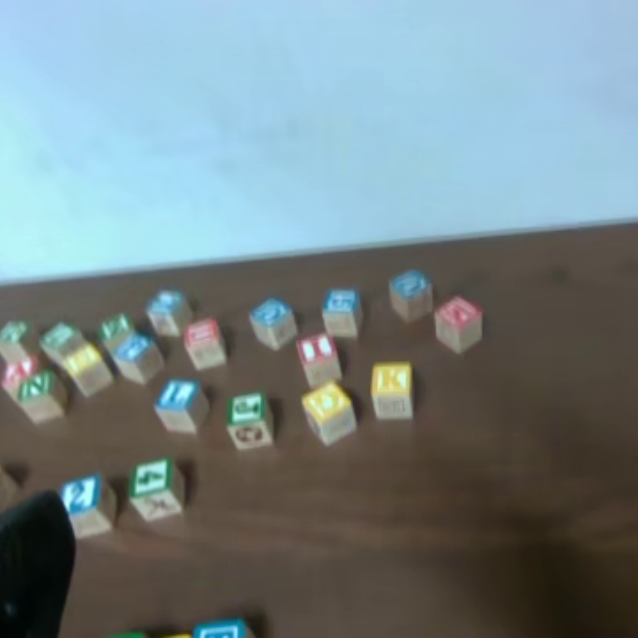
how wide would u say the green-lettered cube at (x=247, y=410) is
A rough figure will do. Say it as you would aloud.
Answer: Thirty-four millimetres.
